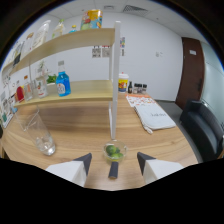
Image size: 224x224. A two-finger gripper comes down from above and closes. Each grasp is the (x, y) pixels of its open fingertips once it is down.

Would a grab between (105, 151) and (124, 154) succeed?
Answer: No

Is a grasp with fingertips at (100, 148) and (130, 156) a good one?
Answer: Yes

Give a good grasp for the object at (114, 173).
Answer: [[99, 154], [127, 161]]

